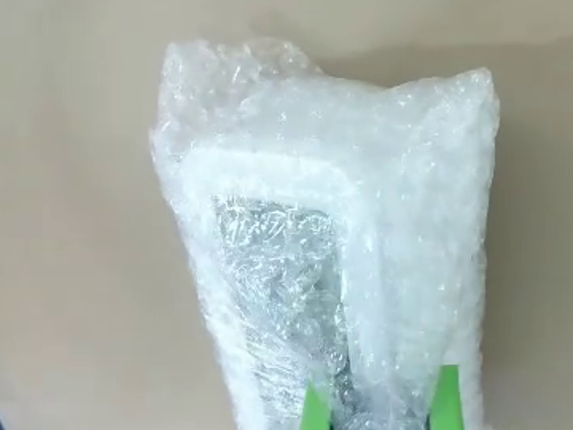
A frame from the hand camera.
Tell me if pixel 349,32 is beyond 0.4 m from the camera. nope
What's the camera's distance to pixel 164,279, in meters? about 0.242 m
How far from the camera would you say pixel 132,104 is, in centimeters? about 21.2 cm
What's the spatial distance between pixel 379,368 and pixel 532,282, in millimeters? about 77 mm
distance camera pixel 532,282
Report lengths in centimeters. about 18.0 cm
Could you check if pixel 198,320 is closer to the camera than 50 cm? yep
